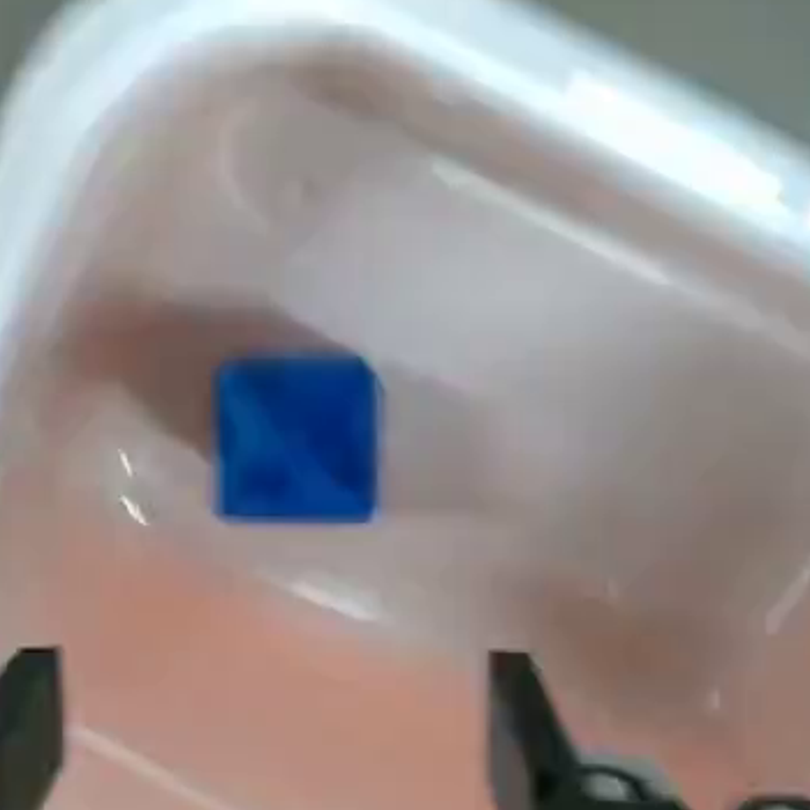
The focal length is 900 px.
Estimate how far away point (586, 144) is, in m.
0.158
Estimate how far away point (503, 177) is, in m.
0.305
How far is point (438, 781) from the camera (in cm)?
32.2
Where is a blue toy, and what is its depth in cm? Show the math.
Pixel: (297, 438)
Endpoints: (296, 352), (296, 521)
Size in the image = 521 - 352 = 169 px
Actual size ≈ 5.9 cm
Distance = focal length × actual size / size in the image = 900 × 5.9 / 169 = 31.4 cm
